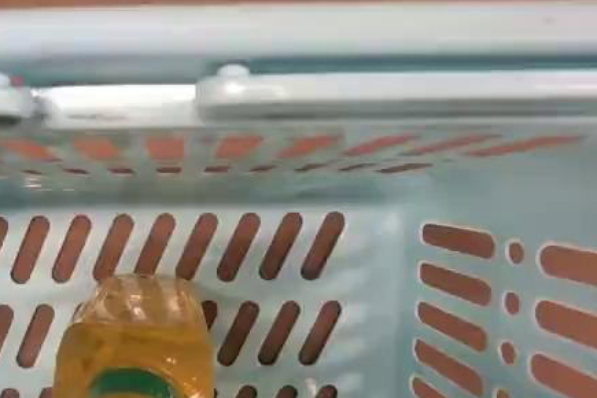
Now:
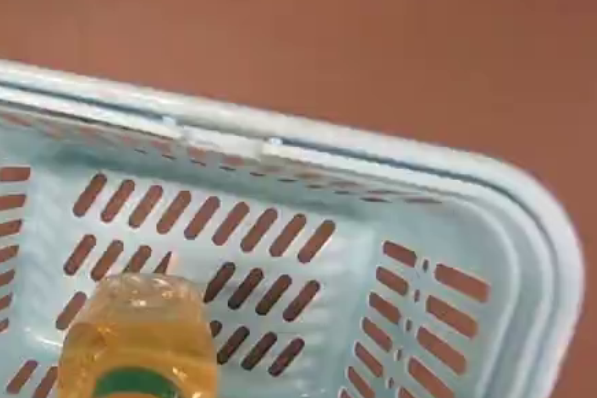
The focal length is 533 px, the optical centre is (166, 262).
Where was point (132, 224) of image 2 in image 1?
[58, 277]
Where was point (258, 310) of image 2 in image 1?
[263, 359]
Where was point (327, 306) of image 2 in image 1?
[357, 334]
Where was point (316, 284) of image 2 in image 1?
[335, 306]
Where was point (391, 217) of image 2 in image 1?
[427, 189]
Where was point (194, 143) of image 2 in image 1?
[63, 120]
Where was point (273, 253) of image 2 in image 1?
[266, 275]
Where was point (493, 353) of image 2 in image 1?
out of view
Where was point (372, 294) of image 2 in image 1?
[423, 305]
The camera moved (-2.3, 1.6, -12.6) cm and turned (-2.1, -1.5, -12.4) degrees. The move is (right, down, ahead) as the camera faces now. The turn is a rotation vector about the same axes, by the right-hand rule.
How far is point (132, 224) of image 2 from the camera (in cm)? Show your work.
Match in image 1: (58, 277)
Lens distortion: small
Without the rotation = (58, 277) rotated by (2.1, 1.5, 12.4) degrees = (74, 236)
Shift in x = 74 - 132 = -58 px
Pixels from centre = 74 - 166 = -92 px
Depth = (focal length * move right - pixels from centre * move ahead) / shift = (533 * (-2.3) - (-92) * (-12.6)) / (-58) = (-1225.9 - 1159.2) / (-58) = -2385.1 / (-58) = 41.1 cm
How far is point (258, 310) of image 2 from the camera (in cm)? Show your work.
Match in image 1: (263, 359)
Lens distortion: small
Without the rotation = (263, 359) rotated by (2.1, 1.5, 12.4) degrees = (256, 359)
Shift in y = 359 - 310 = 49 px
Pixels from centre = 359 - 262 = 97 px
Depth = (focal length * move down - pixels from centre * move ahead) / shift = (533 * 1.6 - 97 * (-12.6)) / 49 = (852.8 - (-1222.2)) / 49 = 2075 / 49 = 42.3 cm
